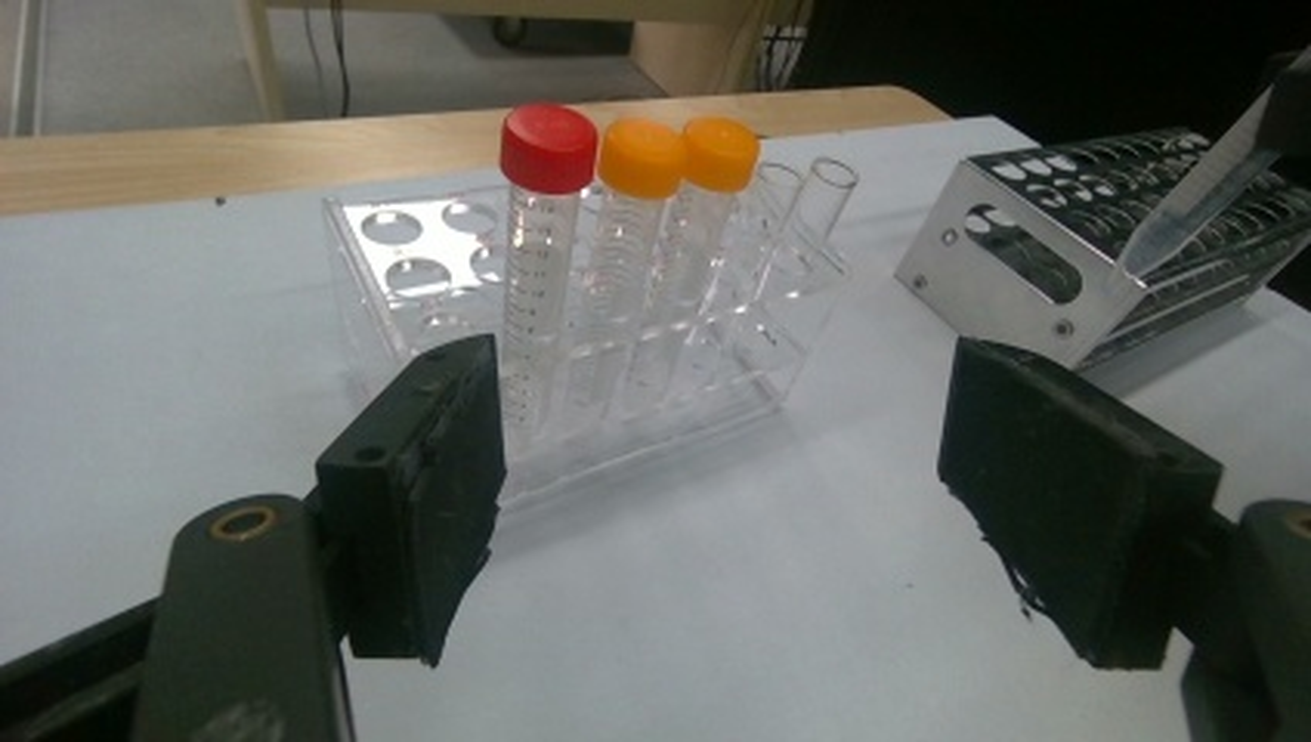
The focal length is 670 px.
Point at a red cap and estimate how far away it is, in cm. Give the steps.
Position in the image: (548, 131)
Edge pixels: (502, 149), (595, 149)
Size in the image = 595 - 502 = 93 px
Actual size ≈ 2.0 cm
Distance = focal length * actual size / size in the image = 670 * 2.0 / 93 = 14.4 cm
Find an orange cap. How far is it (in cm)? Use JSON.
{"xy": [638, 165], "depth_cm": 15.7}
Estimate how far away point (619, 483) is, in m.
0.24
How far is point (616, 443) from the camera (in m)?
0.24
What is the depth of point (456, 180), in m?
0.35
